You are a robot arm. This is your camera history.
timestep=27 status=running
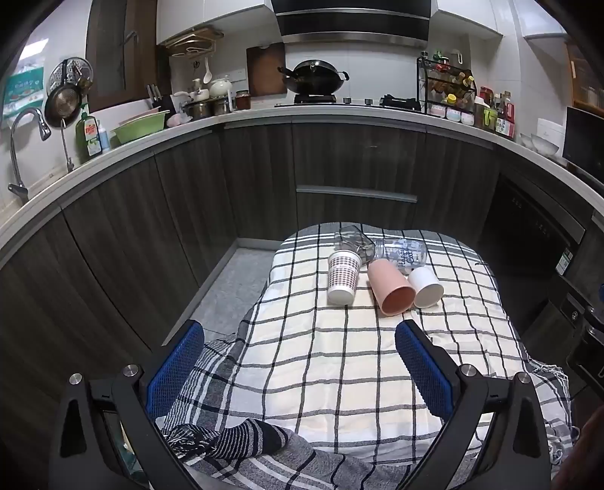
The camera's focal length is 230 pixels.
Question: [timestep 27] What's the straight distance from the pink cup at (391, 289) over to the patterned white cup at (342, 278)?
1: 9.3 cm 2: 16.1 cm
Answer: 1

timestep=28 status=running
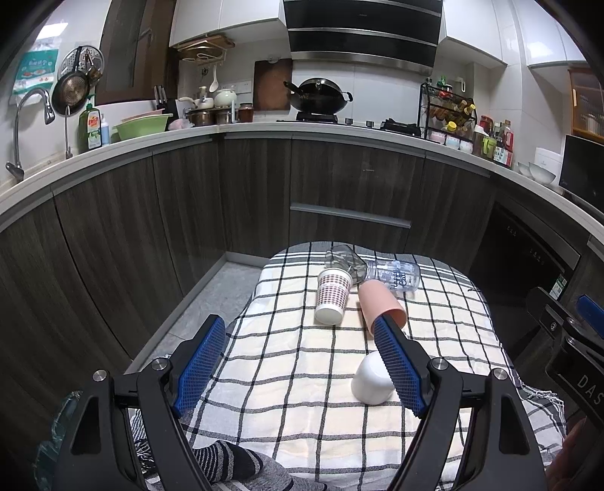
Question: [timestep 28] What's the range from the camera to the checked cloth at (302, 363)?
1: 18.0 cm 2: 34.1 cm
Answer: 2

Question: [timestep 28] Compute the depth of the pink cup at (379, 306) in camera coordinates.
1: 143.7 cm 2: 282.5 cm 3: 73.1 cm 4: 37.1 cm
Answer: 4

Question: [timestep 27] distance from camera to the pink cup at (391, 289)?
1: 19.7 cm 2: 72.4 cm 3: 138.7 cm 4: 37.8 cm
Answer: 4

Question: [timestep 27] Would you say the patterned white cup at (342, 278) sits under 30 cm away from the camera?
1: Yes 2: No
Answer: 2

